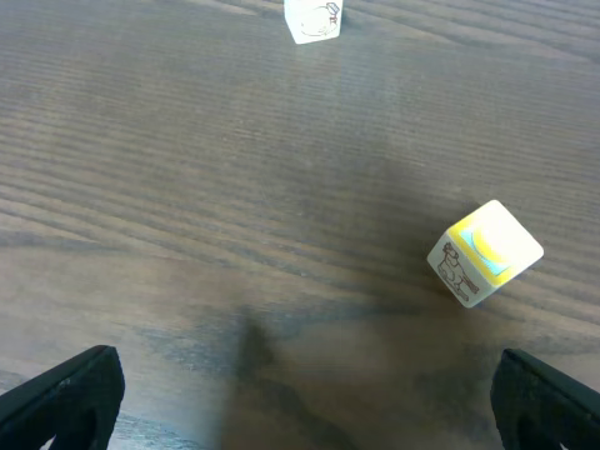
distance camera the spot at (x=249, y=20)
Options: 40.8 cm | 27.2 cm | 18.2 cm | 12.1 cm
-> 27.2 cm
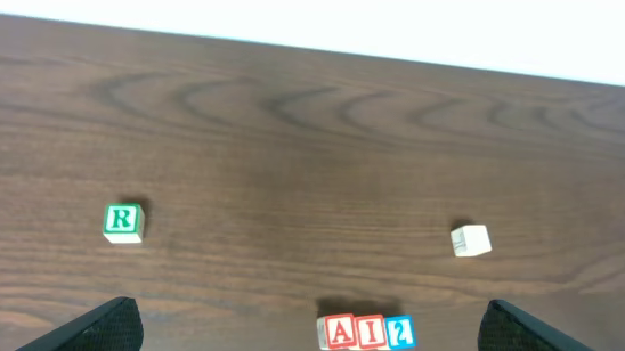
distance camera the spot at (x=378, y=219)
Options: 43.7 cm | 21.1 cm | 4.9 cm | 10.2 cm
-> 43.7 cm
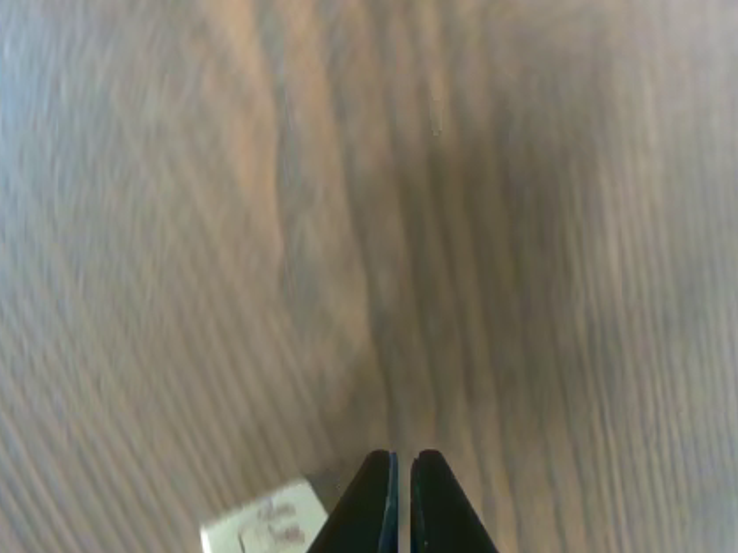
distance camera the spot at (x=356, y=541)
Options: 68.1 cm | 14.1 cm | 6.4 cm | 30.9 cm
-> 6.4 cm
